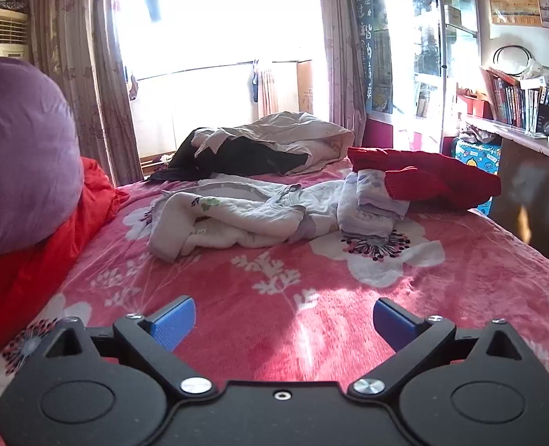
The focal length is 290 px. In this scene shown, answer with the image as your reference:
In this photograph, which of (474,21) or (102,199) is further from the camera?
(474,21)

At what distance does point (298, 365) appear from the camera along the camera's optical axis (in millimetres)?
271

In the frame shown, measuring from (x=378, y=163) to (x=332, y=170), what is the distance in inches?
9.32

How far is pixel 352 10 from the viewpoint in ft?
5.28

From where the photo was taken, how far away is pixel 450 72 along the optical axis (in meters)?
1.22

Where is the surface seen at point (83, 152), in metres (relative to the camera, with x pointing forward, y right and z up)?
(1.544, -1.225, 0.460)

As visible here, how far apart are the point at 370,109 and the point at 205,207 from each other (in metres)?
1.76

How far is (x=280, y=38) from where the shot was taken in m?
2.83

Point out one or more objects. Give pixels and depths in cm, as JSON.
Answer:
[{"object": "pink floral bedspread", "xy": [281, 293], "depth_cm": 37.9}]

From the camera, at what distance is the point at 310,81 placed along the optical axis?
297.0cm

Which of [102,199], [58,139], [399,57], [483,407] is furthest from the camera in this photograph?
[399,57]

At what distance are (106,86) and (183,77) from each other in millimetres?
1468

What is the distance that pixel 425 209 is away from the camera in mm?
544

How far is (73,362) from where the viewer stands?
0.190 feet

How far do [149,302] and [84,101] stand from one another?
1706 mm

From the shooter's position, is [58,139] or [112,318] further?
[58,139]

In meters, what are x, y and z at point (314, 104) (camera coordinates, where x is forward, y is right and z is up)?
(2.062, 0.296, 0.894)

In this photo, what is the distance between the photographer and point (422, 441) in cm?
3.9
